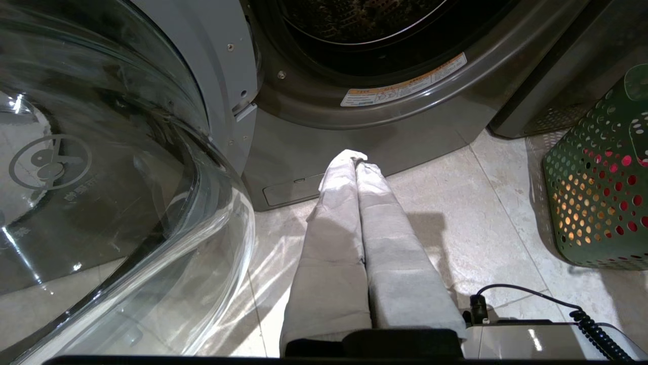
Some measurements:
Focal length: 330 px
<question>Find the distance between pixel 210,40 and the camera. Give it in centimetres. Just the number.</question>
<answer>29.6</answer>
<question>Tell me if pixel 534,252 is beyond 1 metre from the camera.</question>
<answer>No.</answer>
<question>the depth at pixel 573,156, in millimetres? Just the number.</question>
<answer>780</answer>
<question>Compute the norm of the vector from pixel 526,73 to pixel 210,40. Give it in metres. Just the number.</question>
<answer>0.653</answer>
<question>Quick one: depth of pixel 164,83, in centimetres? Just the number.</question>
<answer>29.1</answer>
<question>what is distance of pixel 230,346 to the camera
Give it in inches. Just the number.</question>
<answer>29.0</answer>
